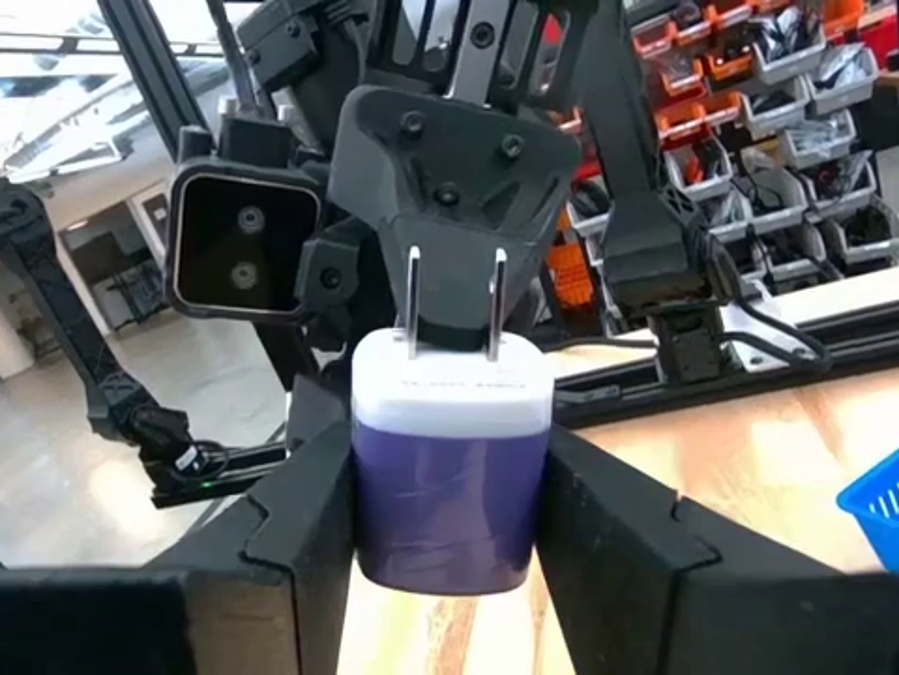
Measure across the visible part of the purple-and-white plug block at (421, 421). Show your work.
Real size ≈ 2.8 cm
Edges: (352, 420), (549, 424)
Apparent size = √((549 − 352)² + (424 − 420)²) = 197 px
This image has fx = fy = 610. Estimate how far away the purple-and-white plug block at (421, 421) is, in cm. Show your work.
Depth = focal length × real size / apparent size = 610 × 2.8 / 197 = 8.7 cm
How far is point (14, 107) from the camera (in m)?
4.229
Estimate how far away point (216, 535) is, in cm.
6.4
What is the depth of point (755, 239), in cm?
194.8
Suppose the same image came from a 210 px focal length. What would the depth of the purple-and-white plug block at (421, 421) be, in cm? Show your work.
Depth = focal length × real size / apparent size = 210 × 2.8 / 197 = 3.0 cm
